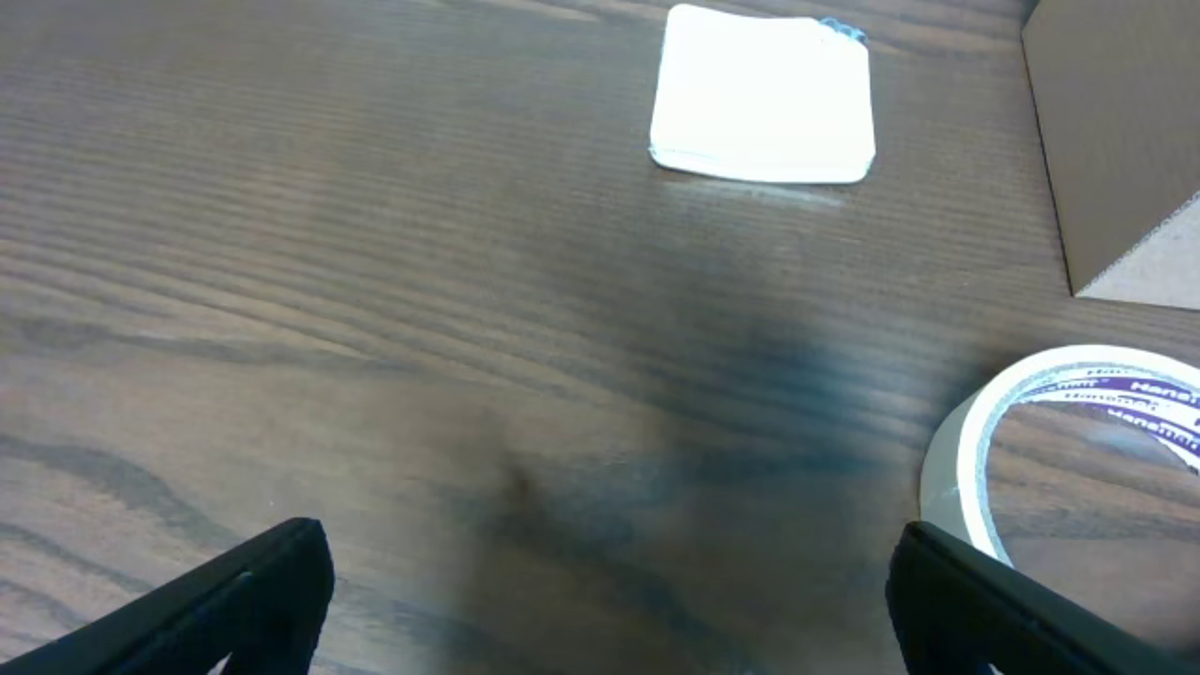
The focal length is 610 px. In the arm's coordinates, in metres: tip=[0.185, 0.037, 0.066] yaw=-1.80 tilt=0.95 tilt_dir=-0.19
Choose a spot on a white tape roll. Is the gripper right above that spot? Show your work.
White tape roll: pixel (1131, 383)
Spot straight below the gripper: (615, 599)
Offset right in the picture ≈ 0.142 m
Offset up in the picture ≈ 0.054 m
Picture right, in the arm's axes = (cos(yaw), sin(yaw)) = (cos(-1.80), sin(-1.80)) = (-0.227, -0.974)
Picture up, in the arm's axes = (-sin(yaw), cos(yaw)) = (0.974, -0.227)
Move = offset right × picture right + offset up × picture up = 0.142 × (-0.227, -0.974) + 0.054 × (0.974, -0.227) = (0.020, -0.151) m
New position = tip + move = (0.185, 0.037) + (0.020, -0.151) = (0.205, -0.114) m
Distance to move = √(0.020² + (-0.151)²) = 0.152 m
Lined up (within 0.02 m)? 0.152 ≥ 0.02, so no
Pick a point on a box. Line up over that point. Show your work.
Box: pixel (1110, 47)
Spot straight below the gripper: (615, 599)
Offset right in the picture ≈ 0.160 m
Offset up in the picture ≈ 0.160 m
Picture right, in the arm's axes = (cos(yaw), sin(yaw)) = (cos(-1.80), sin(-1.80)) = (-0.227, -0.974)
Picture up, in the arm's axes = (-sin(yaw), cos(yaw)) = (0.974, -0.227)
Move = offset right × picture right + offset up × picture up = 0.160 × (-0.227, -0.974) + 0.160 × (0.974, -0.227) = (0.120, -0.192) m
New position = tip + move = (0.185, 0.037) + (0.120, -0.192) = (0.305, -0.155) m
Distance to move = √(0.120² + (-0.192)²) = 0.226 m
Lined up already (within 0.02 m)? 0.226 ≥ 0.02, so no
